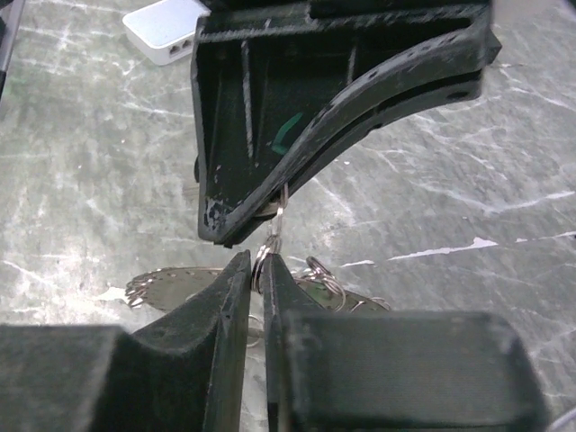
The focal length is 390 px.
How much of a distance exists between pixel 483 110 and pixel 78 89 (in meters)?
0.426

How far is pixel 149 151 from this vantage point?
35.3cm

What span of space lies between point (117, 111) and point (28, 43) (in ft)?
0.490

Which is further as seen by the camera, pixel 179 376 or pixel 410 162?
pixel 410 162

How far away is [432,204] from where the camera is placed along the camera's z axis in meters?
0.357

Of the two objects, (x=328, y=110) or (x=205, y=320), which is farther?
(x=328, y=110)

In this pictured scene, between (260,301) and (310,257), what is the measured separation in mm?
52

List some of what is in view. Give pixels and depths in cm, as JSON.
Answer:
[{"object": "white box", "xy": [164, 35], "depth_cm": 40.6}]

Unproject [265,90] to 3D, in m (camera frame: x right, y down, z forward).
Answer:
(-0.009, -0.048, 0.149)

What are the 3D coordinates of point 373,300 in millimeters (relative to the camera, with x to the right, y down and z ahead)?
(65, 65, 304)

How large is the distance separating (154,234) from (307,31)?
0.230 metres

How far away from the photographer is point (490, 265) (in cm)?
33.2

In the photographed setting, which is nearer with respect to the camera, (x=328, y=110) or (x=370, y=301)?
(x=328, y=110)

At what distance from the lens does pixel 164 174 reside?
1.124 feet

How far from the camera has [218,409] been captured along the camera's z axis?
0.082 m

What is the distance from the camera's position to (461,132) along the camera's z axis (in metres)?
0.407

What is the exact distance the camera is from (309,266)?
305 millimetres

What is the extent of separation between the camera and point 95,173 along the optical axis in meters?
0.336
